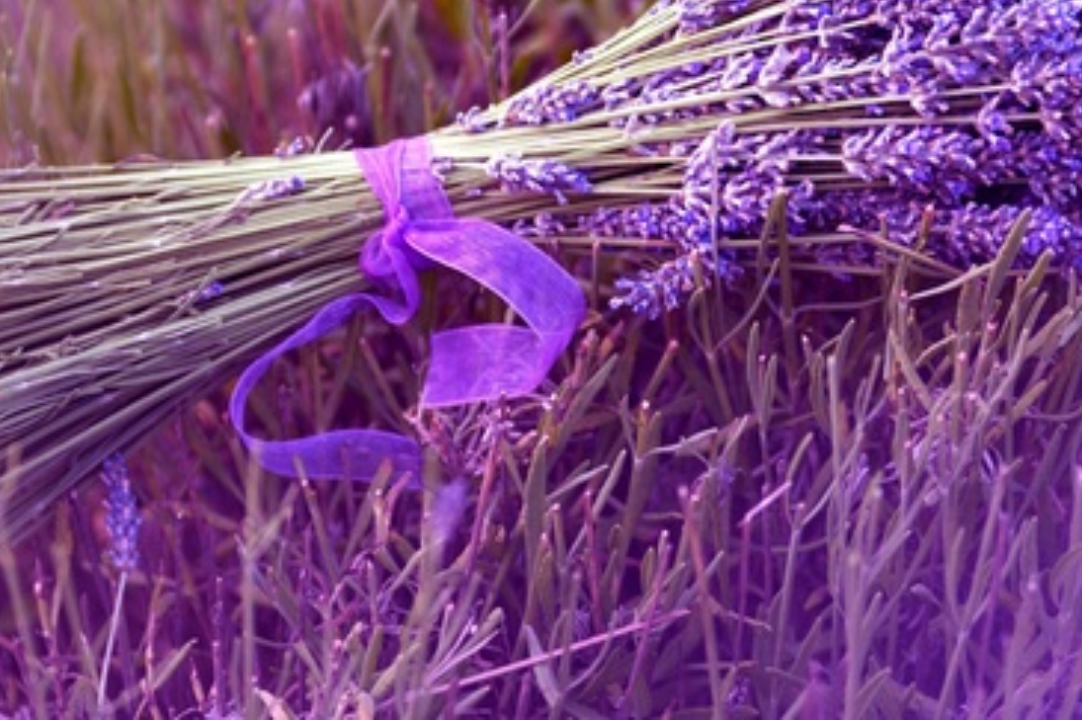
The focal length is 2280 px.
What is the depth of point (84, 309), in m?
0.554
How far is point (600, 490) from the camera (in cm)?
54.6
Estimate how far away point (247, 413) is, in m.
0.617
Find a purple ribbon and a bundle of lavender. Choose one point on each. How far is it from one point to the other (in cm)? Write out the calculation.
Purple ribbon: pixel (452, 348), depth ≈ 55.6 cm
Bundle of lavender: pixel (730, 122), depth ≈ 54.9 cm
Offset in the image plane ≈ 8.7 cm
Depth offset = 55.6 − 54.9 = 0.7 cm
Straight-line distance = √(offset in the image plane² + depth offset²) = √(8.7² + 0.7²) = 8.7 cm
